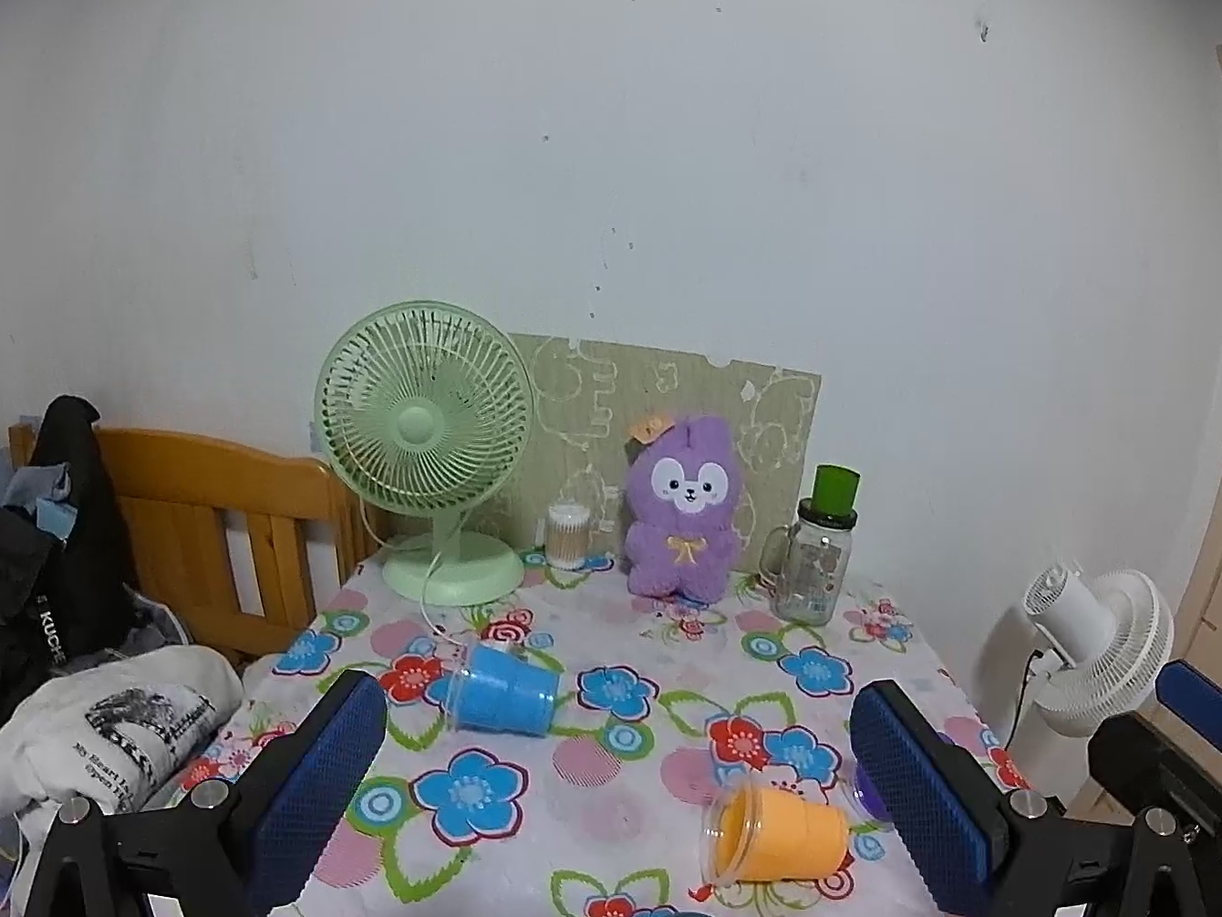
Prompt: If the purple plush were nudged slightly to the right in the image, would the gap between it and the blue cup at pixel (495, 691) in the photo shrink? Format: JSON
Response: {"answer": "no"}

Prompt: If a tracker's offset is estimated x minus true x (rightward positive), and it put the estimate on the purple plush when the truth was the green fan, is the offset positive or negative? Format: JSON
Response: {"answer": "positive"}

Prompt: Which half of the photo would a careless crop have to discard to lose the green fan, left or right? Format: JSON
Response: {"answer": "left"}

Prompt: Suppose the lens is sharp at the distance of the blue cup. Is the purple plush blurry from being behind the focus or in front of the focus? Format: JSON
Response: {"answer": "behind the focus"}

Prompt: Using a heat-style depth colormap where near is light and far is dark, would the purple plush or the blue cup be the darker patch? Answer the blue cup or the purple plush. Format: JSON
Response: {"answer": "the purple plush"}

